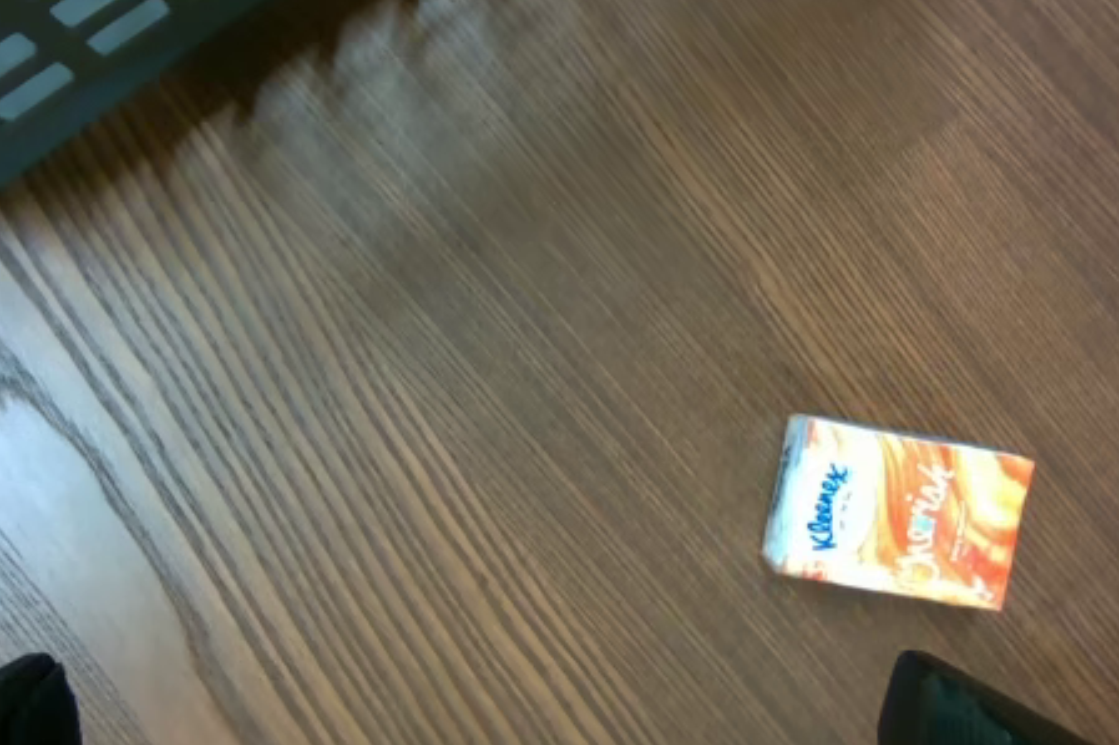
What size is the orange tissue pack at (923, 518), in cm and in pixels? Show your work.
True size: about 7.4 cm
Endpoints: (775, 491), (1015, 535)
Apparent size = sqrt((1015 - 775)^2 + (535 - 491)^2) = 244 px
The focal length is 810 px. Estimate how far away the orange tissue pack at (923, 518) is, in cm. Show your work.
Depth = focal length * true size / apparent size = 810 * 7.4 / 244 = 24.6 cm
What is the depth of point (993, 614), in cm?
28.3
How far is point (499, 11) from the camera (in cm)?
29.3
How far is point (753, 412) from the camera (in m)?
0.287
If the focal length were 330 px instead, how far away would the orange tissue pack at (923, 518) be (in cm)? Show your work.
Depth = focal length * true size / apparent size = 330 * 7.4 / 244 = 10.0 cm
